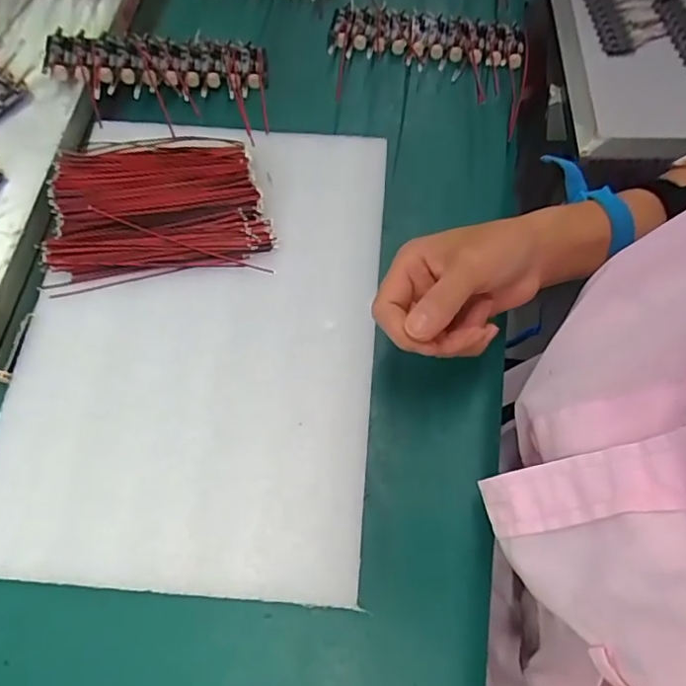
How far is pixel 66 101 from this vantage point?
1.375 feet

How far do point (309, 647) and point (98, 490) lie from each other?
145 mm

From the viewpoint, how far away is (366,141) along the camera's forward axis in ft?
1.37

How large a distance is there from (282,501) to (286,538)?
0.064ft

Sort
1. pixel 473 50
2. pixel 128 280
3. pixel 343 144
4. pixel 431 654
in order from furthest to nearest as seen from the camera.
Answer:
pixel 473 50 → pixel 343 144 → pixel 128 280 → pixel 431 654

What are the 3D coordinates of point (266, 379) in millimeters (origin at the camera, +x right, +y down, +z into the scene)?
(-46, 22, 341)

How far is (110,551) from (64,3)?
0.46 meters

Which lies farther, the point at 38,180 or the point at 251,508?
the point at 38,180

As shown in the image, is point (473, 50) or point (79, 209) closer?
point (79, 209)

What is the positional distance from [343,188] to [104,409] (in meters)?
0.22

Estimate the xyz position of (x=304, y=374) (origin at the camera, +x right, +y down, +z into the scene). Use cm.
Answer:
(-2.4, 2.0, 34.2)

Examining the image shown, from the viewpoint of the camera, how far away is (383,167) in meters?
0.41

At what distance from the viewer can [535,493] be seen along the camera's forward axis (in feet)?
0.84

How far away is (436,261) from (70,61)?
0.33 meters

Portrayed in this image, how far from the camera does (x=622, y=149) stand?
0.73 meters

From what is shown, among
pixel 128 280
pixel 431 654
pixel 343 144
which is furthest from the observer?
pixel 343 144

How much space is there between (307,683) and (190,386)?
17.6 cm

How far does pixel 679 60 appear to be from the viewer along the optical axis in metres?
0.83

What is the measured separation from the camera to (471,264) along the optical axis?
0.914 ft

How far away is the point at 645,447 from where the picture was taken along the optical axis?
22.6 cm

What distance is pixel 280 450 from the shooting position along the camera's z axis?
32.2cm

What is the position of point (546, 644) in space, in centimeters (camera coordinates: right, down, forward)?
(10.8, 16.0, 29.2)

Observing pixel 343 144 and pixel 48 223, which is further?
pixel 343 144
